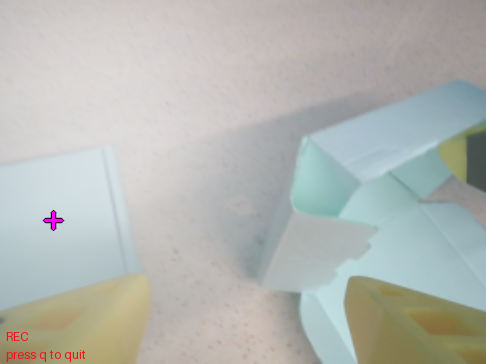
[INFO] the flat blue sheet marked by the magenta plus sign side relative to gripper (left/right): left
